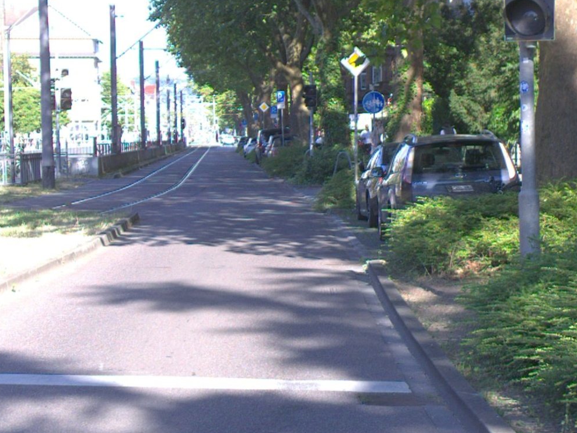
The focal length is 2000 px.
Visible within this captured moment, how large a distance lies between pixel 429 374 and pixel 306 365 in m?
0.83

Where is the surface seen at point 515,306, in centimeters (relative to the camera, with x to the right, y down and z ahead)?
(144, 57, 1275)

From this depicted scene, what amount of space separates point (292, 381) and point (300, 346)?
5.58ft

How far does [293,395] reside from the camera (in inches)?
464

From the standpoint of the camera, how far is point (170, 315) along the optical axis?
16.0 meters

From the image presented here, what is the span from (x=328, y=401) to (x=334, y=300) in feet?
19.4

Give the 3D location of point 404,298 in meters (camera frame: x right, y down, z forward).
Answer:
(1.02, 0.72, 17.79)

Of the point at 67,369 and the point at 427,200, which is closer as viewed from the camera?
the point at 67,369

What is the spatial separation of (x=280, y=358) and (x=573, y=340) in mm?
3630

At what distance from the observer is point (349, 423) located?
419 inches

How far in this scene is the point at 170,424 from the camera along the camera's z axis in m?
10.5

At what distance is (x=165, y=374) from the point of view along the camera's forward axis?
12.5m

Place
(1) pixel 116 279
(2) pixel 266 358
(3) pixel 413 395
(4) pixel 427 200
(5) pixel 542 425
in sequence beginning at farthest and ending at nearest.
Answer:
(4) pixel 427 200 > (1) pixel 116 279 > (2) pixel 266 358 > (3) pixel 413 395 > (5) pixel 542 425

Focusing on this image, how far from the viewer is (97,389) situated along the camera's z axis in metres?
11.7

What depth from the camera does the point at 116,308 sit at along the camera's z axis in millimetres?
16494

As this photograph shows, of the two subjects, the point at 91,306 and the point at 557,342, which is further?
the point at 91,306

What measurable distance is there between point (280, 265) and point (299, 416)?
36.6ft

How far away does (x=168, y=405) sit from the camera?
11.4m

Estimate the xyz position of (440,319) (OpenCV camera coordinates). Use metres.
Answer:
(1.16, 0.78, 15.34)

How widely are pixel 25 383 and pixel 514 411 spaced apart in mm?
3073

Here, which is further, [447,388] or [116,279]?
[116,279]

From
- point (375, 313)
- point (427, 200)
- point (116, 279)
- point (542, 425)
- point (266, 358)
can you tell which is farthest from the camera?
point (427, 200)

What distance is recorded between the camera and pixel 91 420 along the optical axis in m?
10.6
